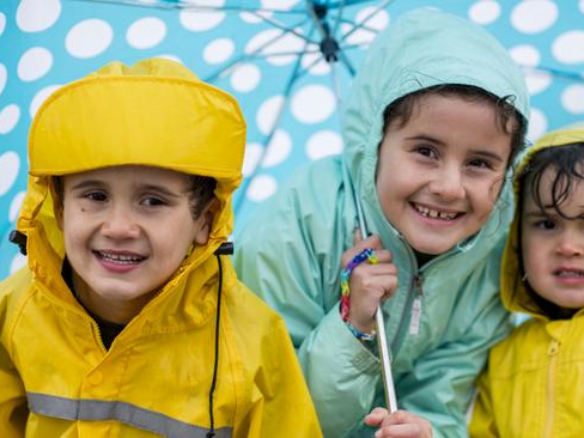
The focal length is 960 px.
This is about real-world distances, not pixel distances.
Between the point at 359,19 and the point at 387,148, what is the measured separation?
605 millimetres

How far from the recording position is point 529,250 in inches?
120

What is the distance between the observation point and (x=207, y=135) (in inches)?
95.9

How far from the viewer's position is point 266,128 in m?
3.37

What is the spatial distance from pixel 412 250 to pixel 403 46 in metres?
0.65

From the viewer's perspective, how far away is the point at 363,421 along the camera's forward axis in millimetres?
2968

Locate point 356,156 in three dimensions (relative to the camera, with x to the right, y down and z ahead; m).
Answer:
(0.20, -0.20, 3.05)

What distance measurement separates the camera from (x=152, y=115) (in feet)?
7.78

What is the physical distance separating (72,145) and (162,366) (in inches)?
26.2

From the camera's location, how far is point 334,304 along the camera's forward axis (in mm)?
3048

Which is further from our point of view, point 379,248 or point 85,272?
point 379,248

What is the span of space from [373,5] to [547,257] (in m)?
1.03

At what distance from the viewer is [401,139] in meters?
2.87

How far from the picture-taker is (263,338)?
2.70 metres

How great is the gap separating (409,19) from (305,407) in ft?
4.19

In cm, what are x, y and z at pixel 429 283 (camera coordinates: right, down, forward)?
(43, 20, 298)

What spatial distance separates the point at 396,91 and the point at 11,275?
1.25 metres

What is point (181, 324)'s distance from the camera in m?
2.65

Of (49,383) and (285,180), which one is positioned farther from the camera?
(285,180)

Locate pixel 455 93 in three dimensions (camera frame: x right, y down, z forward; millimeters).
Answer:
(476, -364, 2796)

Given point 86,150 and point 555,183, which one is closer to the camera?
point 86,150
